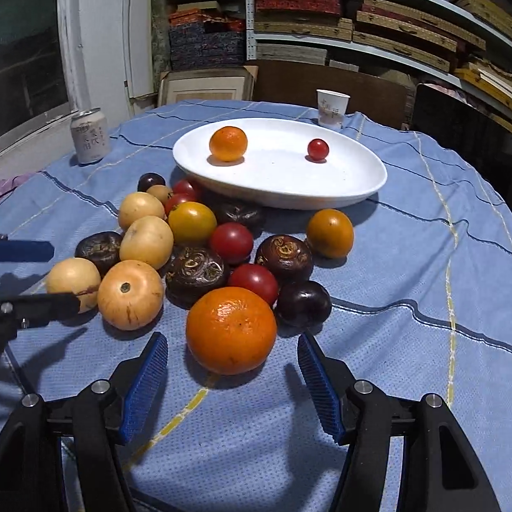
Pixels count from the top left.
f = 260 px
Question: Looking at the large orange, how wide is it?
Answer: 0.045 meters

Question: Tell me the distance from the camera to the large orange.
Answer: 0.115 meters

